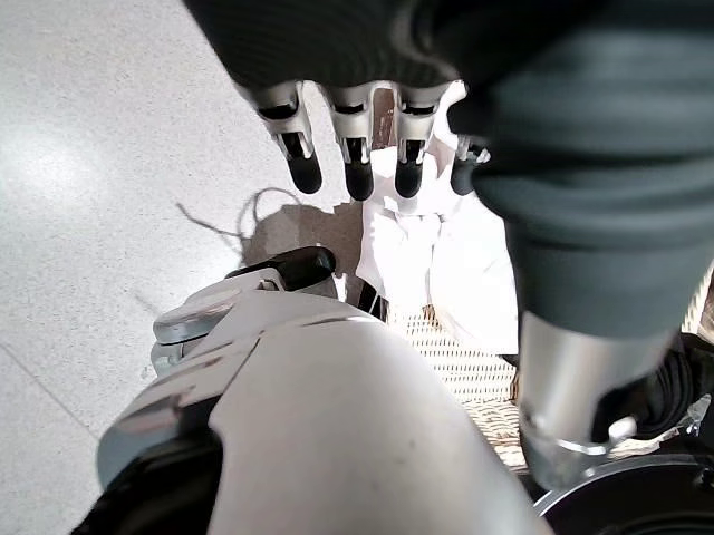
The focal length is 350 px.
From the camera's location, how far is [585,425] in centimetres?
9.4

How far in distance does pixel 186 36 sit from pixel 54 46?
215mm

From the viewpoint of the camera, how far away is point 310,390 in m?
0.078

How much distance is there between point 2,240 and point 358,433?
80.1cm

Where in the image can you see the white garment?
(447, 256)

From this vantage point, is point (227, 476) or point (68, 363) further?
point (68, 363)

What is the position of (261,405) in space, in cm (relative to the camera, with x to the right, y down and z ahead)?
(-2.3, 2.6, 7.7)

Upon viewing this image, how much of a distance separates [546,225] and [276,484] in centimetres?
6.7

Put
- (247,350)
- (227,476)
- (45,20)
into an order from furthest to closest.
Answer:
(45,20) > (247,350) > (227,476)

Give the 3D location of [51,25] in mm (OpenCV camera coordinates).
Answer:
(-529, -445, 579)

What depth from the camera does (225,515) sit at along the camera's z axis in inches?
2.46

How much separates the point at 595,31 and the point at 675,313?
6.1 centimetres

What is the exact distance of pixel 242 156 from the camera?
71.0 cm

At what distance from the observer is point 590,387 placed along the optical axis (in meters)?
0.085

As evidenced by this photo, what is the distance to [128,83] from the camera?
0.628m

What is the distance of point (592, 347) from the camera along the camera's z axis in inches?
3.07

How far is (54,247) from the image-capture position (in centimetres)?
60.9
